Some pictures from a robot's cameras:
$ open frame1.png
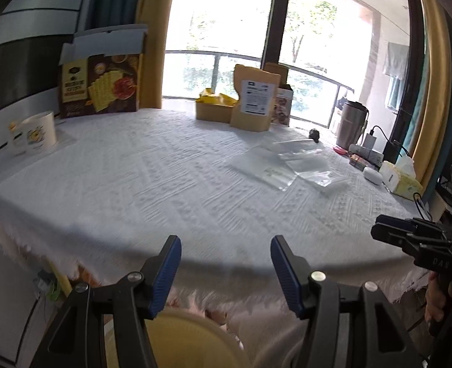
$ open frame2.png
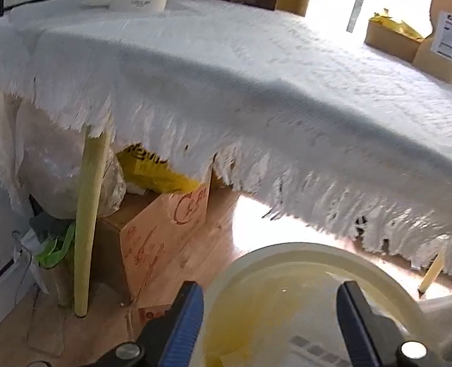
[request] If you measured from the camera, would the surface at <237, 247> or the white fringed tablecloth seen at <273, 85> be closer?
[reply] The white fringed tablecloth seen at <273, 85>.
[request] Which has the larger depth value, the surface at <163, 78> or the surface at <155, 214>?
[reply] The surface at <155, 214>.
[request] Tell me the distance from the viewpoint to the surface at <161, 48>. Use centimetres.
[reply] 28.9 centimeters.
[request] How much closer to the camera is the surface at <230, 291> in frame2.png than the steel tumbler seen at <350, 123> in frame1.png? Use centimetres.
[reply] 24.6 centimeters.
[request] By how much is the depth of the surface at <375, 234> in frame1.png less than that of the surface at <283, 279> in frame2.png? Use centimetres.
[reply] 14.6 centimeters.
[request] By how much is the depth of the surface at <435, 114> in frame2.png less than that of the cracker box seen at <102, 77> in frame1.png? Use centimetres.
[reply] 16.4 centimeters.
